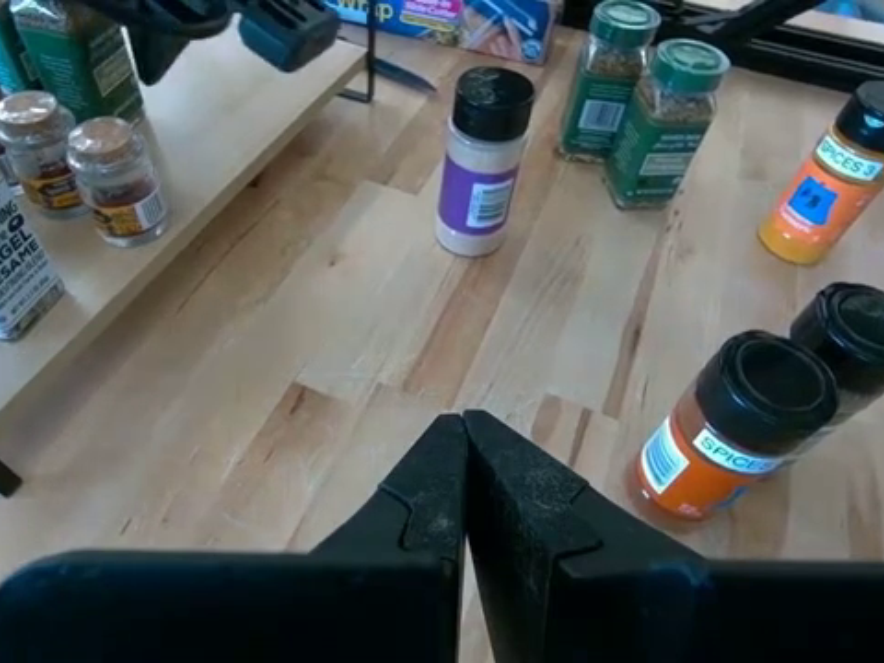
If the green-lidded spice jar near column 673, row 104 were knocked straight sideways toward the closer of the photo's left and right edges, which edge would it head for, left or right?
Right
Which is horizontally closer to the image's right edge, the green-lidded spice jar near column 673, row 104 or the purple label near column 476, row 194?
The green-lidded spice jar
